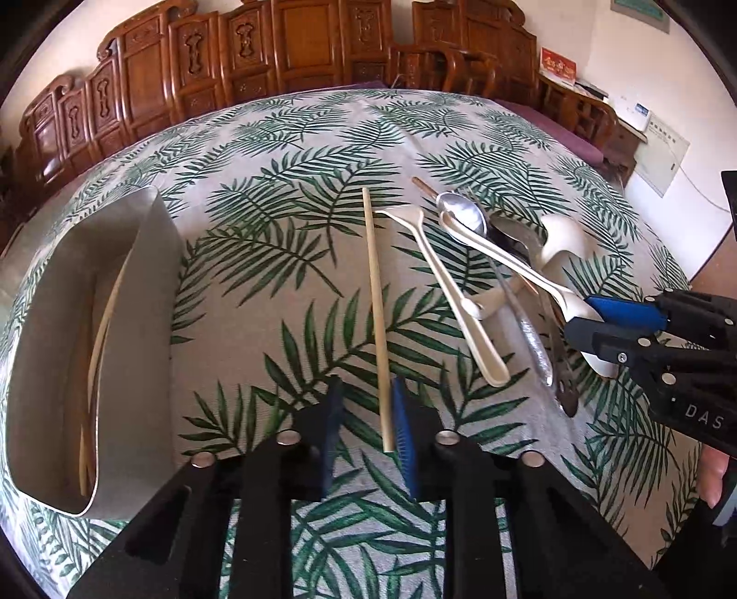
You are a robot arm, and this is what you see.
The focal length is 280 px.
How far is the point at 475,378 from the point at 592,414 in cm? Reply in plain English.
The estimated distance from the point at 592,414 to the point at 475,378 is 8.2 cm.
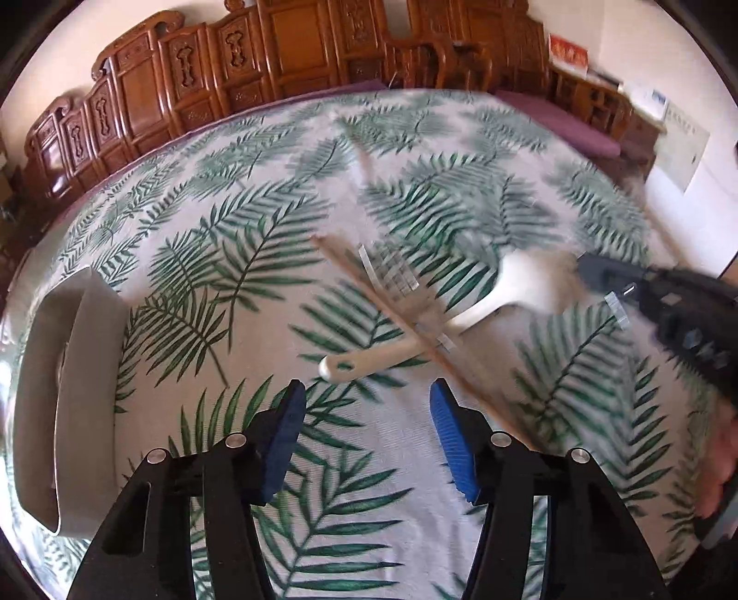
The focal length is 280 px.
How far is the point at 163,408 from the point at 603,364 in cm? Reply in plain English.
The estimated distance from the point at 603,364 to the point at 163,408 is 28.5 cm.
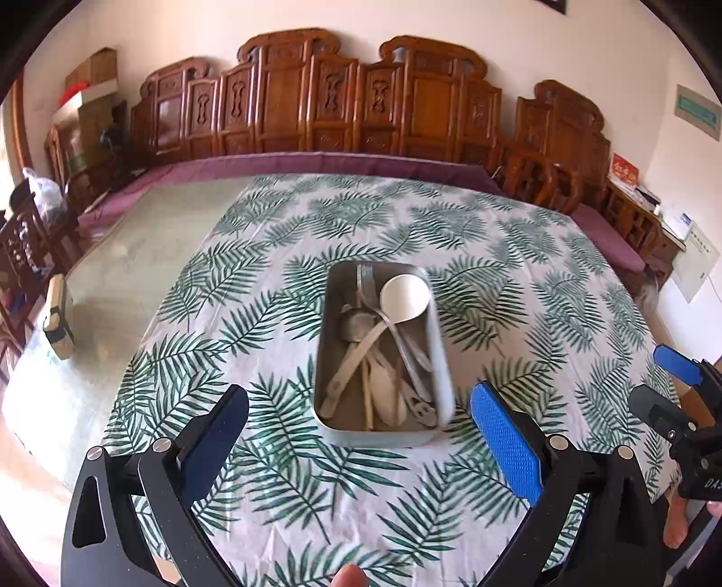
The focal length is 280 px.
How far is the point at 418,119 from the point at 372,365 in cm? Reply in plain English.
The estimated distance from the point at 372,365 to the point at 418,119 is 124.3 cm.
